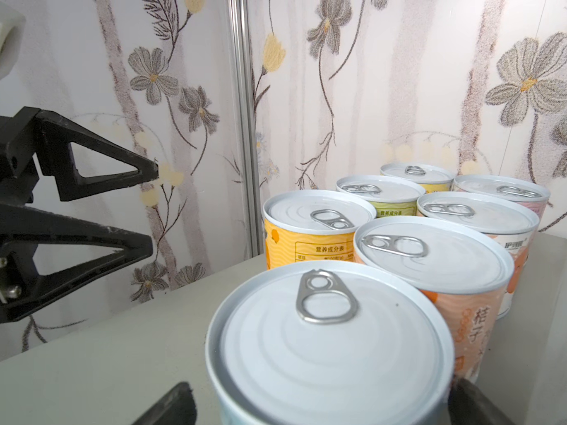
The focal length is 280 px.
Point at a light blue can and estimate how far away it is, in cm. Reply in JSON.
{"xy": [331, 347], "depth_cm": 8.4}
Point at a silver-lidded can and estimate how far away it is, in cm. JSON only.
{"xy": [522, 192], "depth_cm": 24.1}
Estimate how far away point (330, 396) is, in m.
0.069
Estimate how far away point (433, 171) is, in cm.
30.8
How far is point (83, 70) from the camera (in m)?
0.510
